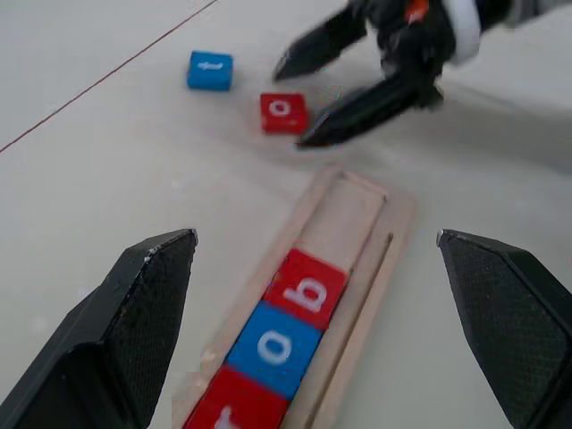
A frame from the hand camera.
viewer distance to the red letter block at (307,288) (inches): 6.4
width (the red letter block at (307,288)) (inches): 1.2
